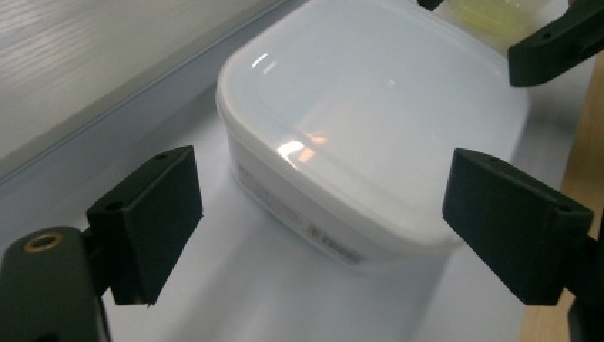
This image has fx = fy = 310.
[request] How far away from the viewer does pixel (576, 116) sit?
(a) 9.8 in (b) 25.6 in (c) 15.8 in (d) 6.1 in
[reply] a
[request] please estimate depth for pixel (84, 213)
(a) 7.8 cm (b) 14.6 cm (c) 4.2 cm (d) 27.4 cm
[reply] b
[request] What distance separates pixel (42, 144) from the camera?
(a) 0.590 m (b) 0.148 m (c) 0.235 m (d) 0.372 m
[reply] b
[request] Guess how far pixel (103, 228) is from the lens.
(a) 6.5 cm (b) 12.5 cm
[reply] a
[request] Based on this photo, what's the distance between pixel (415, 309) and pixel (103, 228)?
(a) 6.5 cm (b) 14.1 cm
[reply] b
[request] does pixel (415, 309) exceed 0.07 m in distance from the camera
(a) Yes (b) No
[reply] a
